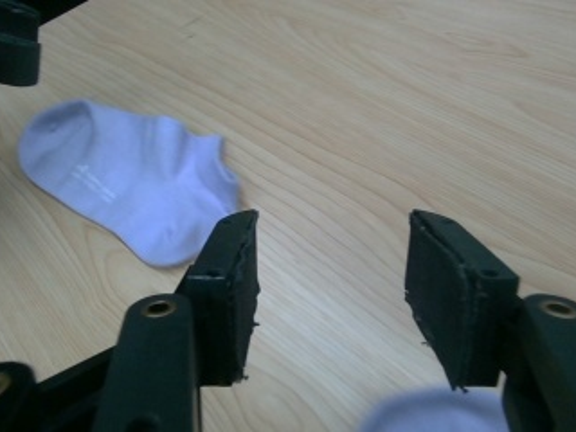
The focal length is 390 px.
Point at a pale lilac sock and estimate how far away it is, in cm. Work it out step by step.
Pixel: (137, 173)
Edge pixels: (94, 221), (167, 118)
Size in pixels = √((167 - 94)² + (221 - 118)²) = 126 px
Real size ≈ 7.7 cm
Depth = focal length · real size / size in pixels = 390 · 7.7 / 126 = 23.8 cm
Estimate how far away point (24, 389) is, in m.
0.054
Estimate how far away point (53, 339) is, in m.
0.194
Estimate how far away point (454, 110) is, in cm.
24.7
